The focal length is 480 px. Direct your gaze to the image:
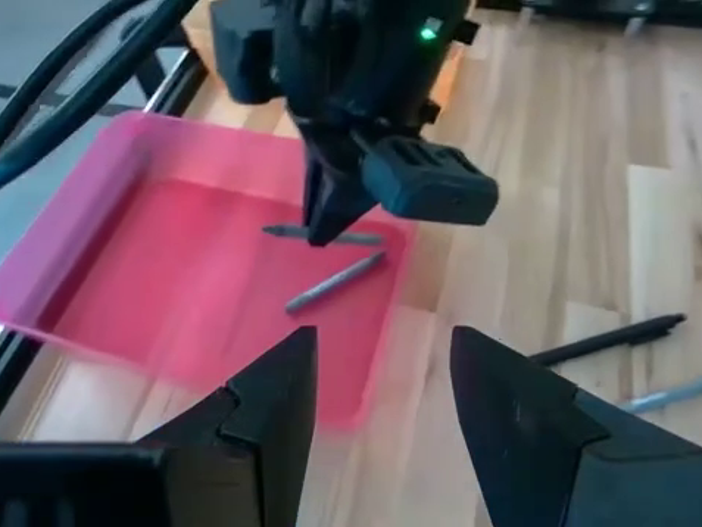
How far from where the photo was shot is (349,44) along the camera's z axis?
20.1 cm

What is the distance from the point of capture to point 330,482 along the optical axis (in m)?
0.290

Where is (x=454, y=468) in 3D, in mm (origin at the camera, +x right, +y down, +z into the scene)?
(63, 126, 290)

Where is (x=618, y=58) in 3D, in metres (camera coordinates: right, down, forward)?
(0.267, -0.205, 0.474)

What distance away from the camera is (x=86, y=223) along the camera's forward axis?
375 mm

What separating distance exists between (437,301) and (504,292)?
49 millimetres

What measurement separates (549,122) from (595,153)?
5.0 cm

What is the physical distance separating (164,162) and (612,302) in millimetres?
377

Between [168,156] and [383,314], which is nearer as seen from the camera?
[383,314]

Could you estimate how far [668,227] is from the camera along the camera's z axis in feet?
1.212

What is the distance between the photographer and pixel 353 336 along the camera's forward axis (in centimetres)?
33.8

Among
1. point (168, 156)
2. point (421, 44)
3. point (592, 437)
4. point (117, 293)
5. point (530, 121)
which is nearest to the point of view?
point (592, 437)

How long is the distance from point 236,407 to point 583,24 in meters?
0.580

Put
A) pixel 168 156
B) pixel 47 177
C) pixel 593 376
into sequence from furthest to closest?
pixel 47 177
pixel 168 156
pixel 593 376

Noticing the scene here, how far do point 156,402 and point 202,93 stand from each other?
314 millimetres

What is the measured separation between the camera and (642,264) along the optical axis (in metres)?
0.355

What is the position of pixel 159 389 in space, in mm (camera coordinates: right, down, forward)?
(-132, 87, 327)

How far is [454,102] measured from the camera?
456 millimetres

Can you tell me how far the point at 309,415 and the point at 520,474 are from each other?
0.041m

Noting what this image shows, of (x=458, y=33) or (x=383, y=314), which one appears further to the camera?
(x=383, y=314)

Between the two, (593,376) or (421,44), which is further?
(593,376)

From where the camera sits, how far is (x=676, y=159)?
0.403 m

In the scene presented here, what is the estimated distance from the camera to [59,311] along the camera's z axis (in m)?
0.358
